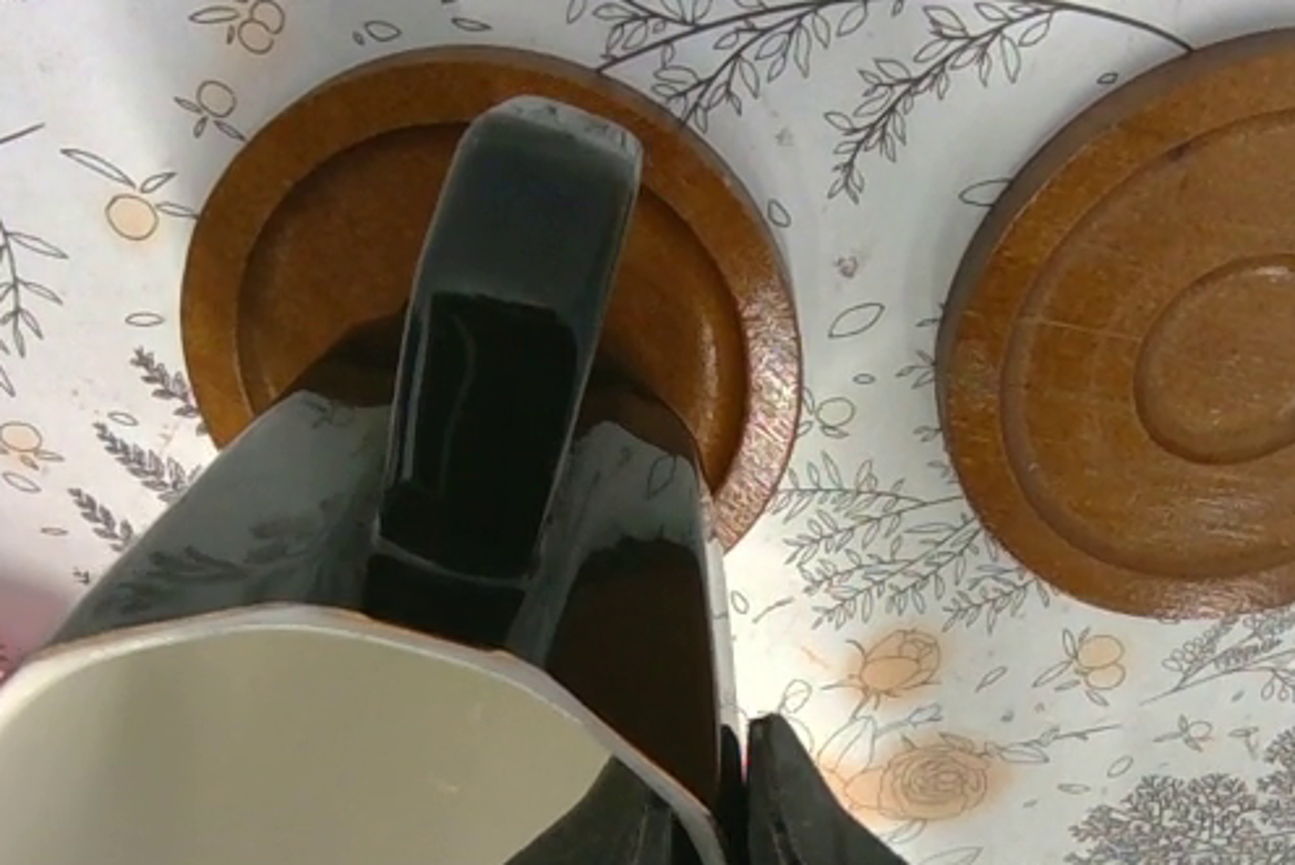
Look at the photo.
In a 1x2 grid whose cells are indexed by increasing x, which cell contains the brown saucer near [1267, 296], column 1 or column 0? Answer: column 1
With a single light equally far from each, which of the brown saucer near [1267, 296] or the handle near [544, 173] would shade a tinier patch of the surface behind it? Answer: the handle
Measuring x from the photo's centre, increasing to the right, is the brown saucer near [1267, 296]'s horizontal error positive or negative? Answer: positive
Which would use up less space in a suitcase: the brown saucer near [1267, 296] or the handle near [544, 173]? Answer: the handle
